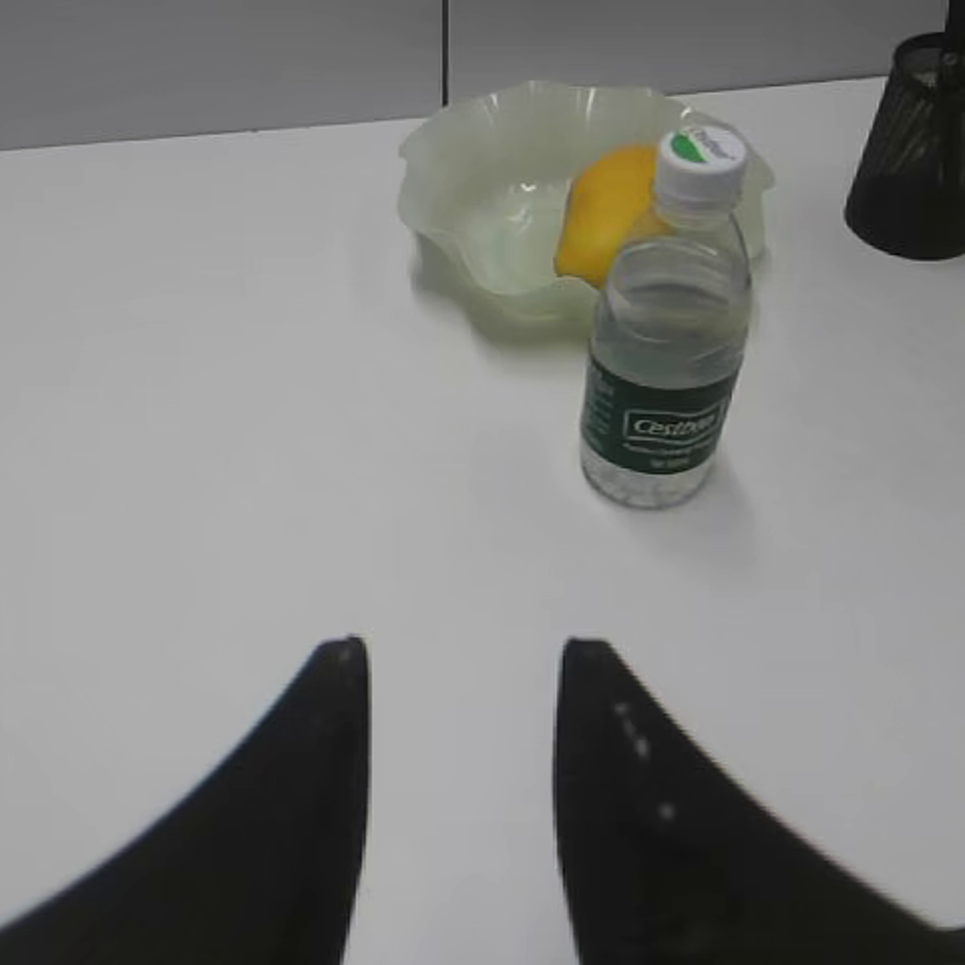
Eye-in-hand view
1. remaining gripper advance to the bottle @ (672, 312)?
About 0.270 m.
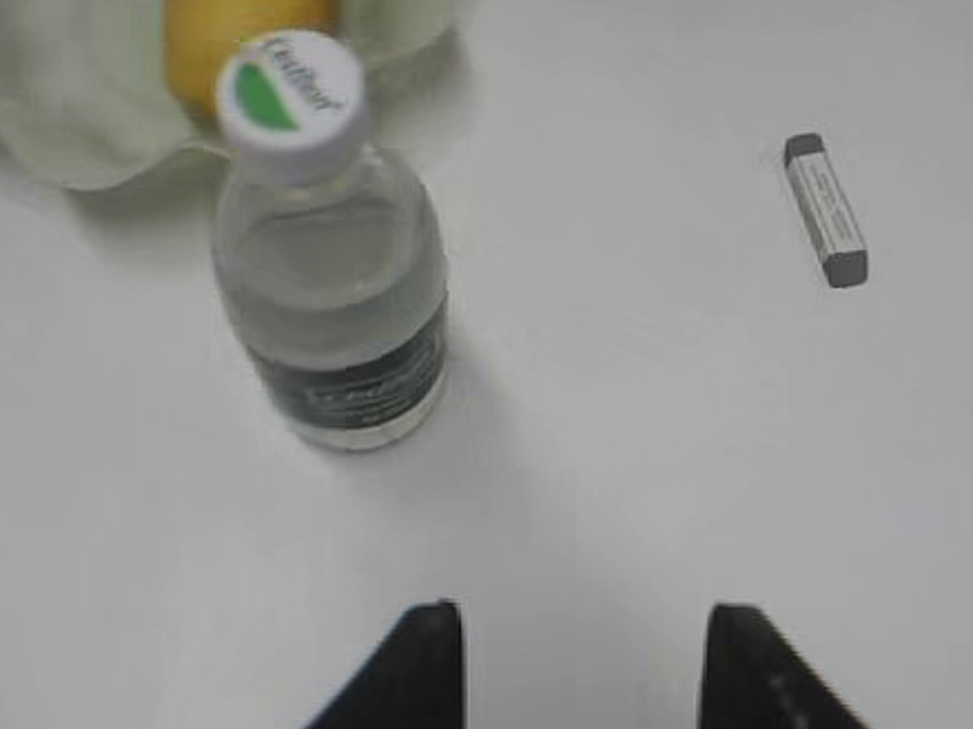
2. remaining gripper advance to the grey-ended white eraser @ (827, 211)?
About 0.314 m.
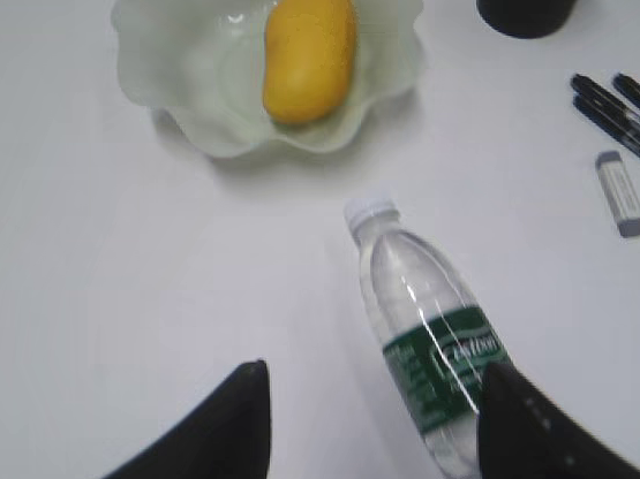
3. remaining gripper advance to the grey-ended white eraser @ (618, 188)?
About 0.274 m.
